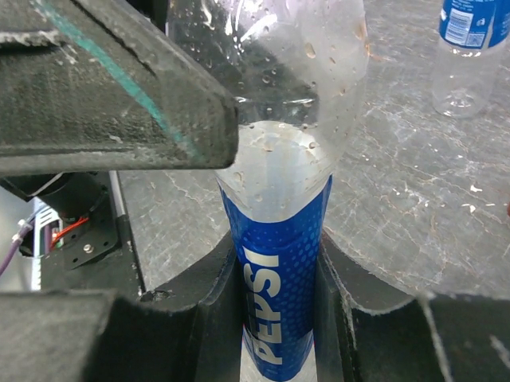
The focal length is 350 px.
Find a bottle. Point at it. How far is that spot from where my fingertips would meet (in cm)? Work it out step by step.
Where the fingertips would meet: at (278, 230), depth: about 15.0 cm
Bottle: at (476, 20), depth: about 31.4 cm
Ahead = object depth - fingertip depth = 31.4 - 15.0 = 16.4 cm
Right of the fingertips: about 18.1 cm
Down from the fingertips: about -17.5 cm
Distance = sqrt(ahead^2 + right^2 + down^2) = sqrt(16.4^2 + 18.1^2 + (-17.5)^2) = 30.0 cm
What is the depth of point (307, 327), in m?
0.118
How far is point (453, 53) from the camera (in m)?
0.354
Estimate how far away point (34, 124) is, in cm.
6.5
